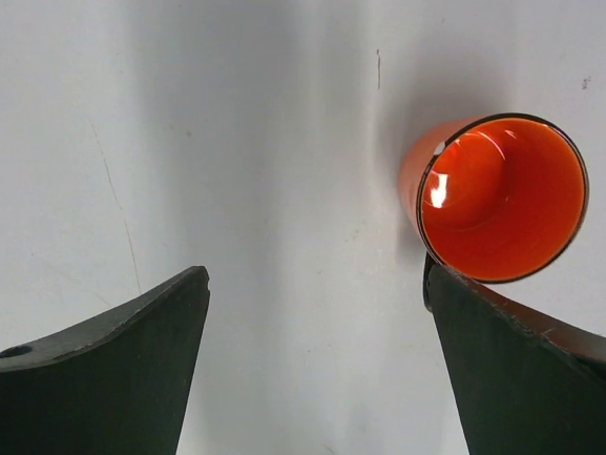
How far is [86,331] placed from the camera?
0.089 metres

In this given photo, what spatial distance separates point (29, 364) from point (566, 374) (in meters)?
0.084

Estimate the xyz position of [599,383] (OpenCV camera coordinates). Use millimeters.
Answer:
(42, 22, 57)

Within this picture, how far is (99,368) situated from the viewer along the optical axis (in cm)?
7.9

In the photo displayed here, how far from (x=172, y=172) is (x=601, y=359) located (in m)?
0.284

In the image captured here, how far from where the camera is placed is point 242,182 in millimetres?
298

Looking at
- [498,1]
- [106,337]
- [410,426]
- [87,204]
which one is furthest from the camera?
[410,426]

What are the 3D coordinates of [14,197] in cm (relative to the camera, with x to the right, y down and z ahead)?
(-21.7, -2.3, 31.5)

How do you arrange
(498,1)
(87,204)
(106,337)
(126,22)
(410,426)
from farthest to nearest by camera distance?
(410,426) → (87,204) → (126,22) → (498,1) → (106,337)

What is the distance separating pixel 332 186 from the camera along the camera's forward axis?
29.4 centimetres

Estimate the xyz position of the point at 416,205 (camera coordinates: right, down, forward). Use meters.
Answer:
(0.059, -0.012, 0.213)

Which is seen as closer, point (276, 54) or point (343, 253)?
point (276, 54)

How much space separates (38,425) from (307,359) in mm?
281

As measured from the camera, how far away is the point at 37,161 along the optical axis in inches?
12.07

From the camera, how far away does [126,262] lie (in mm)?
322

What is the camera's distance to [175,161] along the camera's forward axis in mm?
298

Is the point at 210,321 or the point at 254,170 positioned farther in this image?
the point at 210,321

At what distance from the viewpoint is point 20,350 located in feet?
0.257

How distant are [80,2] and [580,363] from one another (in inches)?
13.19

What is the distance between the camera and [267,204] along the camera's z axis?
11.83 inches

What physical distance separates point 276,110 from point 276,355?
190 mm

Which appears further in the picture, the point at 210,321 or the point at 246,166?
the point at 210,321

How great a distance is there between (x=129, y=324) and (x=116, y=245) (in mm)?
249
